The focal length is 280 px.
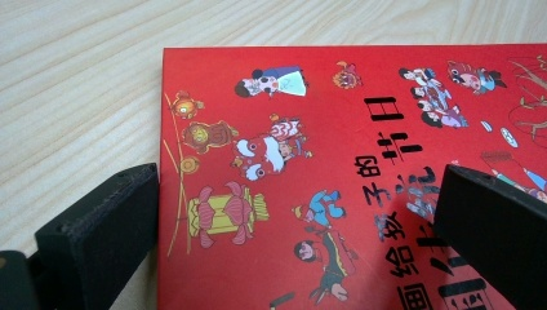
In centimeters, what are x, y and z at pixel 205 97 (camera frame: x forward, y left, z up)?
(10.2, 2.5, 2.1)

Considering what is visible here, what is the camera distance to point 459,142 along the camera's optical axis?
0.10 meters

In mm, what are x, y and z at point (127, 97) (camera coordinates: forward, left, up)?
(121, 64, 25)

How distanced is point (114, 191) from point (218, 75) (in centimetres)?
6.0

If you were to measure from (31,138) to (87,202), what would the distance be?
0.07 metres

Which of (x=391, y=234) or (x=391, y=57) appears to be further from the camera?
(x=391, y=57)

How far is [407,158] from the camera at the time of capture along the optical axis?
3.90 inches

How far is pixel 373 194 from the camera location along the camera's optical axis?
0.298ft

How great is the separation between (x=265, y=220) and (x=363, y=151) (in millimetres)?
42

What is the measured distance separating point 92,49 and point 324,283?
0.14m

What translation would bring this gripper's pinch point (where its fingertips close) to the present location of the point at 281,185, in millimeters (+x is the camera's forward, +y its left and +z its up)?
(-24, 7, -2)

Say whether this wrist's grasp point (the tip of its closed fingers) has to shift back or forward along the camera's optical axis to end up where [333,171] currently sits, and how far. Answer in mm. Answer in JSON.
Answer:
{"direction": "back", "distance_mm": 20}

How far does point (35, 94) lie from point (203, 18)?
87 mm

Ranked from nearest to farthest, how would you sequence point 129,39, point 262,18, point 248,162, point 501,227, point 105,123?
point 501,227
point 248,162
point 105,123
point 129,39
point 262,18

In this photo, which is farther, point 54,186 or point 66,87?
point 66,87

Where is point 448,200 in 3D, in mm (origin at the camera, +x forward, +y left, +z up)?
(81, -51, -13)

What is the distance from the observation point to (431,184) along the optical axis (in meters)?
0.10

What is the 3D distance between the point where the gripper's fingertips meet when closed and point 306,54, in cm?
5.2

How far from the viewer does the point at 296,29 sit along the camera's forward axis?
0.16 m

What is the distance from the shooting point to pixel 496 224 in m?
0.07

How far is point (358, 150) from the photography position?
0.10 meters

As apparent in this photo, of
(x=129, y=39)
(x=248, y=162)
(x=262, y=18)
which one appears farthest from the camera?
(x=262, y=18)

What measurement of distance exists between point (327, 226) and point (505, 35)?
0.19 meters

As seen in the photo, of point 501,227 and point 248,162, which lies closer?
point 501,227

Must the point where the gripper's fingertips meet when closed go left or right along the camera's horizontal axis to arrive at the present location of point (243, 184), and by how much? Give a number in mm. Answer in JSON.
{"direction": "left", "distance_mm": 19}

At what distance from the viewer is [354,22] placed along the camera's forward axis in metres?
0.17

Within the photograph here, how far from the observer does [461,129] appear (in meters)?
0.11
